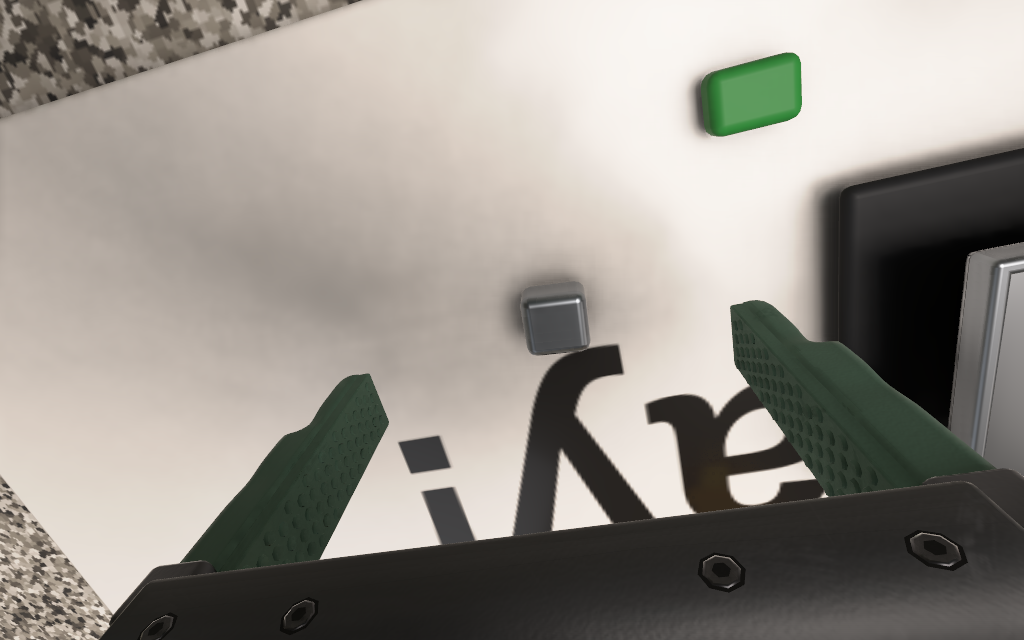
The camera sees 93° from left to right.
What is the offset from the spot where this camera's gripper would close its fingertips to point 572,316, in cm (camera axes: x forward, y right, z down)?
(3.0, 1.2, -1.6)

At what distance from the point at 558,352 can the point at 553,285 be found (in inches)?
1.02

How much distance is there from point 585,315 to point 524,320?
23mm

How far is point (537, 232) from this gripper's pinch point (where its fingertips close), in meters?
0.061

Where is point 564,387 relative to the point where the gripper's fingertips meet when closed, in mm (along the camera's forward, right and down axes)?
(63, 13, 15)

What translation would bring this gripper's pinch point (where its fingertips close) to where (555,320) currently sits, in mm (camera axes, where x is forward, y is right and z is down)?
(31, 6, -15)

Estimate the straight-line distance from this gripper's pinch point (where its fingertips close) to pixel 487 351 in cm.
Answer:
6.2

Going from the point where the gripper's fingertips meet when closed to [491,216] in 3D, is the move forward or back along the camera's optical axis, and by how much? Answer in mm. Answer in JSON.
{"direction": "forward", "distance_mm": 35}

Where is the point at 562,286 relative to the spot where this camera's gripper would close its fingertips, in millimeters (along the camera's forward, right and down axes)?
(36, 9, -28)

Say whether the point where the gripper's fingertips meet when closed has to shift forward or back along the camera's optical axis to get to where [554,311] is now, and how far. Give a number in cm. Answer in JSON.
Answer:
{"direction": "forward", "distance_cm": 2.9}

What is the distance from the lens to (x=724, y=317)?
0.196 m

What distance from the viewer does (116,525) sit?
10.68 inches

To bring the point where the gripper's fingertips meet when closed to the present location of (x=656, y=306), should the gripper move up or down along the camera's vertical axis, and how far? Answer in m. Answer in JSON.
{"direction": "up", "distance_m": 0.020}

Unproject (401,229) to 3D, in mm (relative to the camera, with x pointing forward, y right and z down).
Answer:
(192, -43, -35)

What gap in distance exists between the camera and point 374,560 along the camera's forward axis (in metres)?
0.066

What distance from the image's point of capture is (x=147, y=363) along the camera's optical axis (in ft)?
0.742

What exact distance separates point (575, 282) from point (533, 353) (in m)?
0.032

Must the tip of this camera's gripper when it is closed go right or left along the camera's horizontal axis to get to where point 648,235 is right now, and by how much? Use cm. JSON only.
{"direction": "right", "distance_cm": 4.1}

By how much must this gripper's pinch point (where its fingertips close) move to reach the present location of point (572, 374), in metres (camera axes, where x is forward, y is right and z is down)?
(0.060, 0.016, 0.009)

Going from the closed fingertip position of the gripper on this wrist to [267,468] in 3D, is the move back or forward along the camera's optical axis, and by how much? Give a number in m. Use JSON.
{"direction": "back", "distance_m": 0.034}
